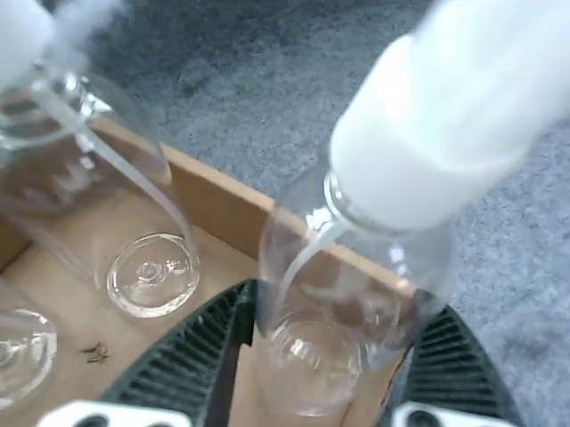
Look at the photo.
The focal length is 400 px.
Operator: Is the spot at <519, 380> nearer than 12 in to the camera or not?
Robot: yes
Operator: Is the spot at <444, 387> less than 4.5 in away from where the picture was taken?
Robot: yes
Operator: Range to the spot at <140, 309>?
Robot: 6 in
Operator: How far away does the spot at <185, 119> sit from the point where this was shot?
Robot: 9 in
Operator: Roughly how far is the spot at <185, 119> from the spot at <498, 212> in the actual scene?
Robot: 7 in
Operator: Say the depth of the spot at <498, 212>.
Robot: 8 in
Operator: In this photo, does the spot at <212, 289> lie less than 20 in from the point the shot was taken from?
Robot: yes
